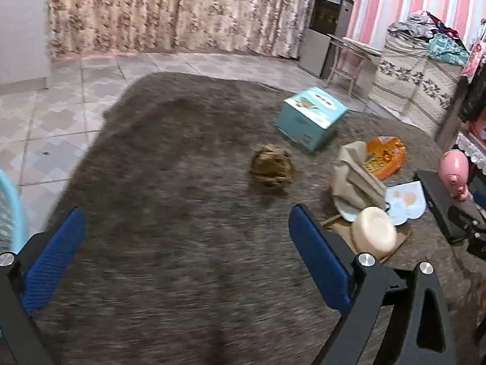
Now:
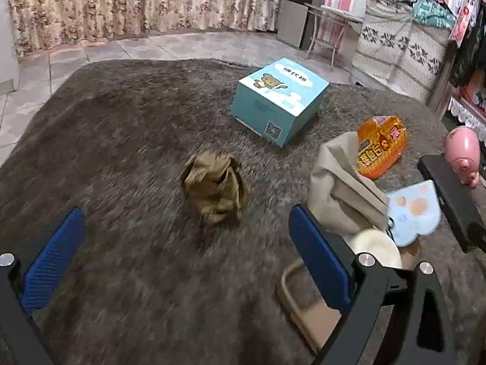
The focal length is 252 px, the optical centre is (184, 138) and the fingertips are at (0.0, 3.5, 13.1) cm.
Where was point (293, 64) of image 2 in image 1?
[322, 92]
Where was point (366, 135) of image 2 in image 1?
[373, 149]
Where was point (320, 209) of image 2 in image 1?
[339, 187]
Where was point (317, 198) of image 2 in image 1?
[337, 179]
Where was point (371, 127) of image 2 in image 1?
[377, 144]
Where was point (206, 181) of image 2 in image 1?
[272, 159]
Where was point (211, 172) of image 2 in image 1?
[276, 154]
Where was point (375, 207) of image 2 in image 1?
[377, 191]
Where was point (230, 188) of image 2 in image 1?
[283, 169]
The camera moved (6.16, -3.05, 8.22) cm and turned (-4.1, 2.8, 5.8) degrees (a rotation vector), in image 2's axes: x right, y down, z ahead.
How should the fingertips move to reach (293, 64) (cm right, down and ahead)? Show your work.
In image 1: (322, 92)
Lens distortion: too large to triangulate
Estimated depth ~ 28.4 cm
Right of the camera ~ 13.7 cm
Down from the camera ~ -9.2 cm
From the fingertips = (right, down, depth) - fingertips = (13.7, -9.2, 28.4) - (0.0, 3.5, 13.1) = (13.7, -12.7, 15.3) cm
Is that point where the fingertips would close? no
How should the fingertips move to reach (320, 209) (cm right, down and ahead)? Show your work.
In image 1: (339, 187)
Lens distortion: significant, but it mostly cancels in the depth
Corrected for the turn = (339, 187) rotated by (4.1, -2.8, -5.8) degrees = (324, 153)
Shift in y = 153 - 209 = -56 px
Pixels from centre = 153 - 138 = 15 px
Depth = (focal length * move down - pixels from centre * move ahead) / shift = (252 * (-3.05) - 15 * 8.22) / (-56) = (-768.6 - 123.3) / (-56) = -891.9 / (-56) = 15.9 cm
Right of the camera ~ 10.0 cm
Down from the camera ~ 5.2 cm
From the fingertips = (right, down, depth) - fingertips = (10.0, 5.2, 15.9) - (0.0, 3.5, 13.1) = (10.0, 1.7, 2.8) cm
Is that point where the fingertips would close? no
